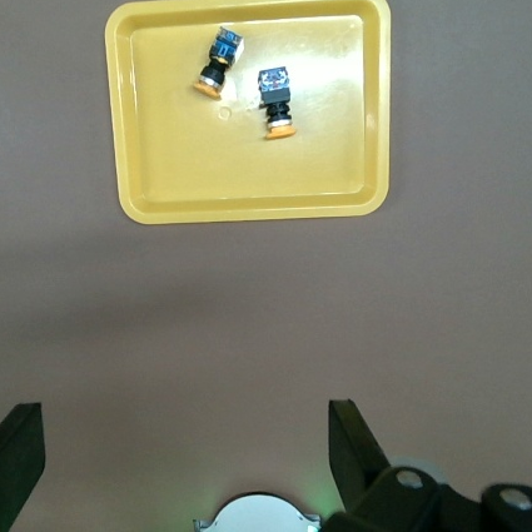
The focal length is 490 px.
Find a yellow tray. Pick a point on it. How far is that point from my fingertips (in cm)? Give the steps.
Where the fingertips would meet: pixel (186, 409), depth ≈ 16.4 cm
Yellow tray: pixel (197, 159), depth ≈ 62.0 cm
Ahead = object depth - fingertip depth = 62.0 - 16.4 = 45.6 cm
Right of the fingertips ≈ -1.6 cm
Down from the fingertips ≈ -15.4 cm
Straight-line distance = sqrt(ahead^2 + right^2 + down^2) = sqrt(45.6^2 + (-1.6)^2 + (-15.4)^2) = 48.2 cm
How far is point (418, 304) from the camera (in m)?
0.64
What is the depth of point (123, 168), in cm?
60.7
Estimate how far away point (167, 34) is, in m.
0.59
